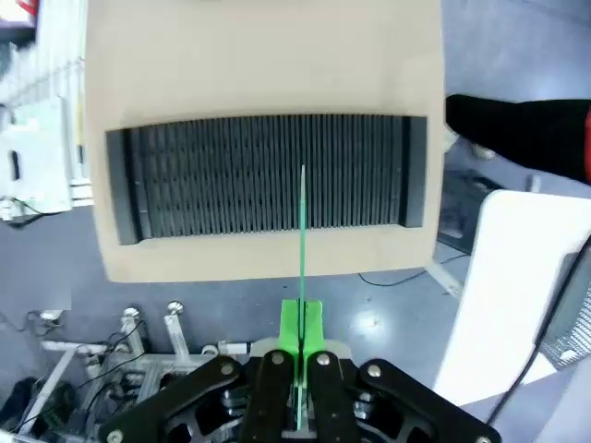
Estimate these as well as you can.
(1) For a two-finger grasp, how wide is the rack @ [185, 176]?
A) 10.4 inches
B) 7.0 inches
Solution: B
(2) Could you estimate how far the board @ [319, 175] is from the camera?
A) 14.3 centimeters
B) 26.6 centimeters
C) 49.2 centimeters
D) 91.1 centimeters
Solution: C
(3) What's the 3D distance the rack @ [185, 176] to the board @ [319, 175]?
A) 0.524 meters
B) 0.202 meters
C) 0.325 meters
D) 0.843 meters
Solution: B
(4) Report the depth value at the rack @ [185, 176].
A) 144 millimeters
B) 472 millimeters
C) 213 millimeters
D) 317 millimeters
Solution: B
